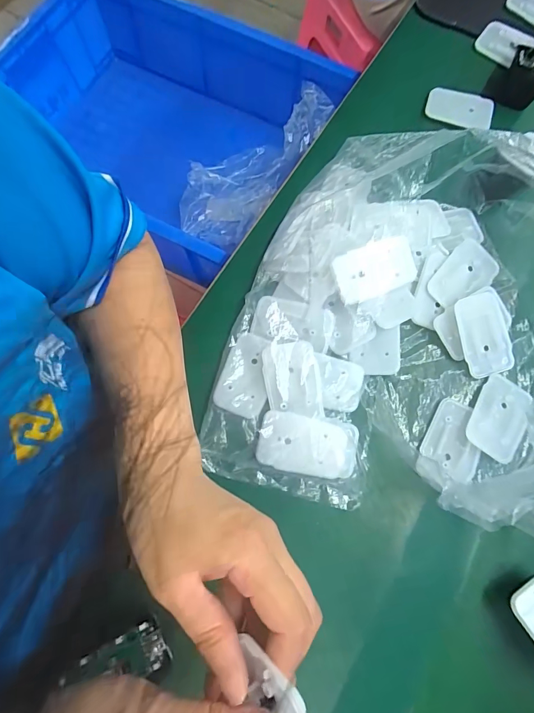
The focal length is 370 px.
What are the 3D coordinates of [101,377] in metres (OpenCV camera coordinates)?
(-0.119, 0.015, 0.267)

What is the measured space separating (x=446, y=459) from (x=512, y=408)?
0.073 metres

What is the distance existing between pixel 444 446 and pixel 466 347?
88mm

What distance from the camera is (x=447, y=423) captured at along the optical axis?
12.13 inches

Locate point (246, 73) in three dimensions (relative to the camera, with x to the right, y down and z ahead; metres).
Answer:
(-0.036, -0.493, 0.646)

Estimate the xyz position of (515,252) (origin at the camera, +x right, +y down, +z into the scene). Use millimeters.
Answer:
(230, -96, 341)

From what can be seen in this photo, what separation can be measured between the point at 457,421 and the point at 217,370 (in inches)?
8.06

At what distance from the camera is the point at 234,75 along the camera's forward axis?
664 mm

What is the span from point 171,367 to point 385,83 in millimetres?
428

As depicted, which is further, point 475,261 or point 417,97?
point 417,97

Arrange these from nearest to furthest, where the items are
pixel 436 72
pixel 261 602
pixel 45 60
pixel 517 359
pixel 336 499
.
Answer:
pixel 261 602 → pixel 336 499 → pixel 517 359 → pixel 436 72 → pixel 45 60

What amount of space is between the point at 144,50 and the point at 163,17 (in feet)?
0.265

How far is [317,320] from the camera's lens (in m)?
0.323

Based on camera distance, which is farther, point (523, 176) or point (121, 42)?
point (121, 42)

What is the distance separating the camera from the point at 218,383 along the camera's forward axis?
30.9cm

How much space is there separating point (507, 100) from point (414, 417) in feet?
1.201

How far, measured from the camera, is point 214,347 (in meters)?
0.322

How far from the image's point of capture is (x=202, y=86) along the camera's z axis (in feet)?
2.380

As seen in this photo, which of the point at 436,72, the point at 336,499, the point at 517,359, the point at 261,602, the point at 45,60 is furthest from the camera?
the point at 45,60

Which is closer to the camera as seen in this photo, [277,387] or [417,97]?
[277,387]

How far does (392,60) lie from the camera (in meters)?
0.439

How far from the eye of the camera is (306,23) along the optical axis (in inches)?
33.35

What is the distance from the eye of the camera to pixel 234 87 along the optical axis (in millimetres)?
685
